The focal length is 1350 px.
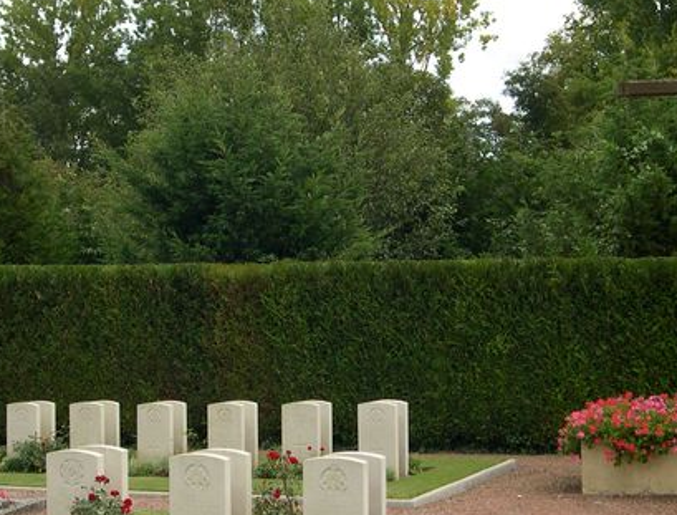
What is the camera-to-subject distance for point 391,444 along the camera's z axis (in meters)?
17.4

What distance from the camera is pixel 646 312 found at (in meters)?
20.6

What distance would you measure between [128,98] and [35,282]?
2821 centimetres

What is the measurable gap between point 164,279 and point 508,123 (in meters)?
24.7

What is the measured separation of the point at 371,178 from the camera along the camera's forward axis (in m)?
35.8

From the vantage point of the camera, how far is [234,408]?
61.3ft

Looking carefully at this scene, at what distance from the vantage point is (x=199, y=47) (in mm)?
48873

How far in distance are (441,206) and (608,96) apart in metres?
8.44

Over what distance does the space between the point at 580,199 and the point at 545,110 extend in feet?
53.7

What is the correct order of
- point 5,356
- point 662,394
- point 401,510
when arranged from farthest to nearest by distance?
point 5,356, point 662,394, point 401,510

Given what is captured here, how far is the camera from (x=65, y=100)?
172 feet

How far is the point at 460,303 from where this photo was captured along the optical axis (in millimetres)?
21425

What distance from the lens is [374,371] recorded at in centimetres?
2164

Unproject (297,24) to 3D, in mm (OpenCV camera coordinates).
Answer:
(-1282, -7213, 41774)

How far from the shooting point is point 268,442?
2177 centimetres

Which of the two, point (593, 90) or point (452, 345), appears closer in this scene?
point (452, 345)

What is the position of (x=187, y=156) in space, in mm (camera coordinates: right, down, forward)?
(-2988, -2003, 26706)

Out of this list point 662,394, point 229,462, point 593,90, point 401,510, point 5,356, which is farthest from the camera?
point 593,90

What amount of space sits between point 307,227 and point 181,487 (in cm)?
1554

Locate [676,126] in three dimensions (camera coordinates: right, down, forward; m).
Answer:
(6.14, -2.38, 24.87)

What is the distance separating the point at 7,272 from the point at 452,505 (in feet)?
35.2

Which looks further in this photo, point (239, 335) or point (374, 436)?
point (239, 335)
